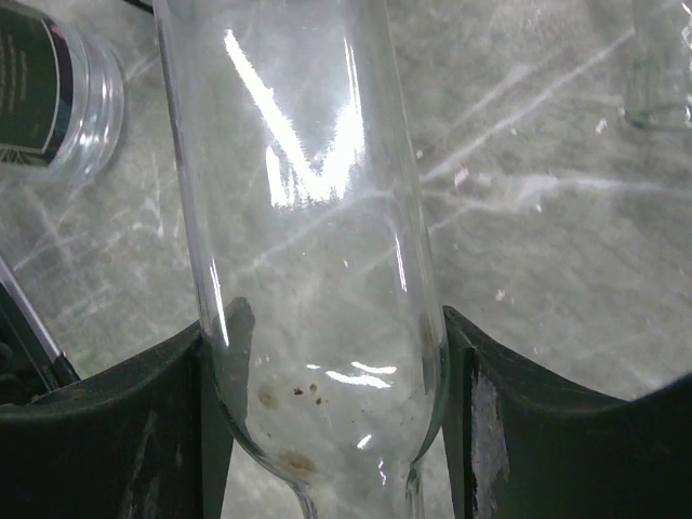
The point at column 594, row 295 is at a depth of 0.16 m.
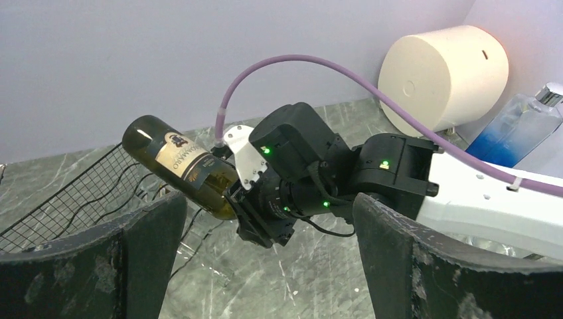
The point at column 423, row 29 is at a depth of 0.75 m.
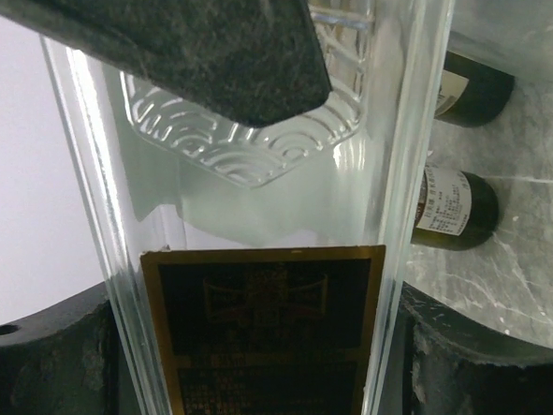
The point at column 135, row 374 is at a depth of 0.10 m.
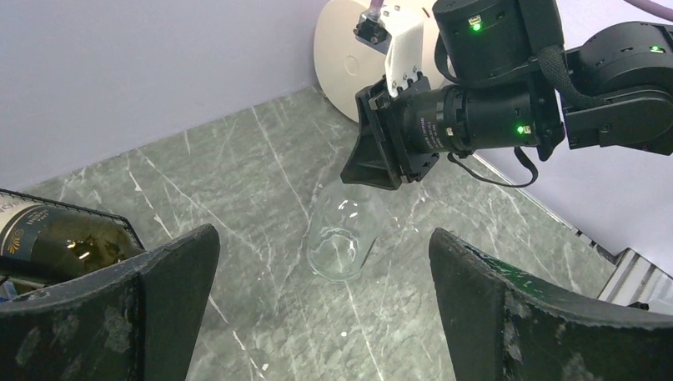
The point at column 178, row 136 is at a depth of 0.68 m.
